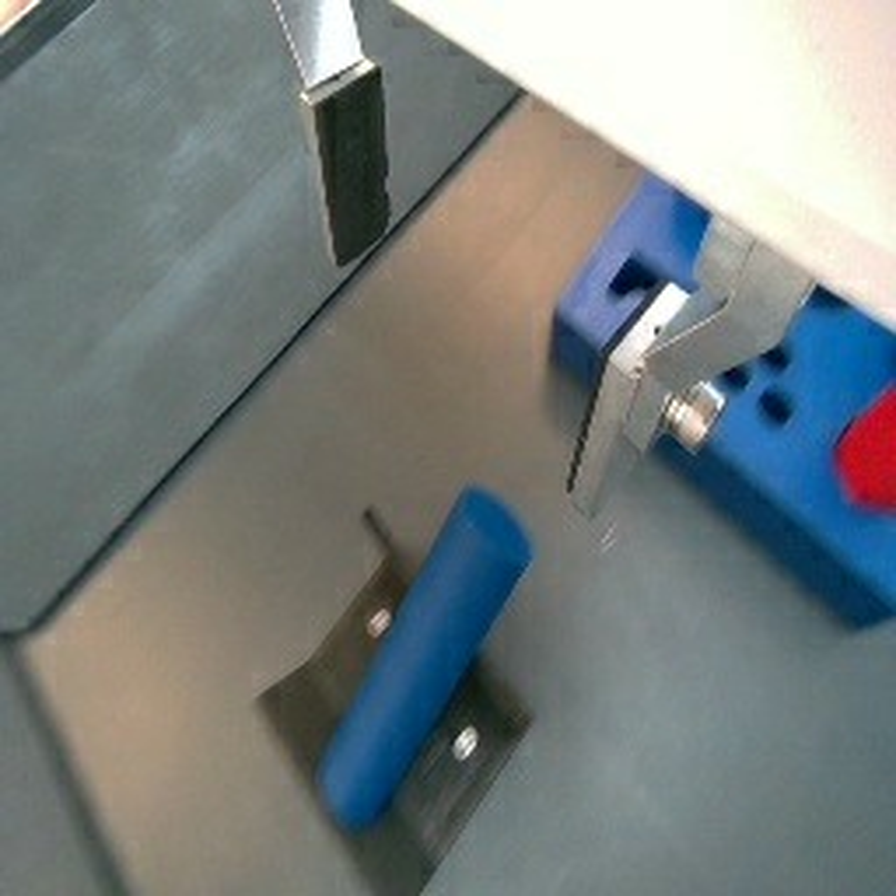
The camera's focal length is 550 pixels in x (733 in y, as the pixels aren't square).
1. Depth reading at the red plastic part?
28 centimeters
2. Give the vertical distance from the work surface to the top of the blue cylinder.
12 centimeters
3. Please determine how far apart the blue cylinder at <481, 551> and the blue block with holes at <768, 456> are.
19 centimeters
